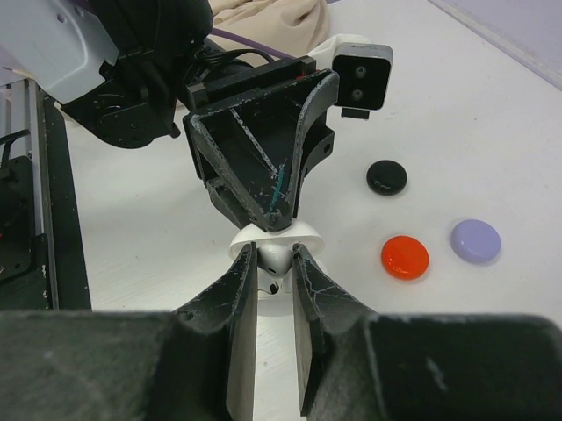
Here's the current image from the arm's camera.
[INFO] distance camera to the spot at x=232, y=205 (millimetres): 195
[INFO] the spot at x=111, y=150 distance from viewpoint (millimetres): 495
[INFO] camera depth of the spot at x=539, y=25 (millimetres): 504
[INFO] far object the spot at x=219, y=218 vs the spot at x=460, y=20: spot at x=460, y=20
